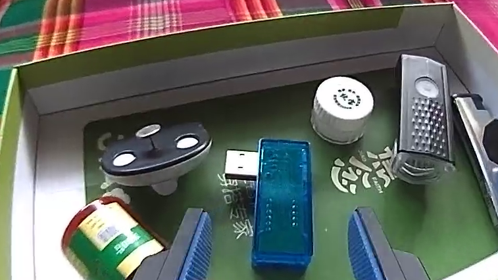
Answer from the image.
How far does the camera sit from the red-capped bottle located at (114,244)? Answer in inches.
The depth is 4.5 inches.

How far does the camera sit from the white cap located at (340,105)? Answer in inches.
The depth is 7.0 inches.

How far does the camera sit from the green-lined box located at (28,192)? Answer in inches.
The depth is 5.9 inches.

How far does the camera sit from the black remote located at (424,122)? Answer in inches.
The depth is 6.8 inches.

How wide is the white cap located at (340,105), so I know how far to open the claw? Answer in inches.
It measures about 1.0 inches.

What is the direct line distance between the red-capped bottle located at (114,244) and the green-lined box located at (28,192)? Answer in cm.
Around 6.7 centimetres.

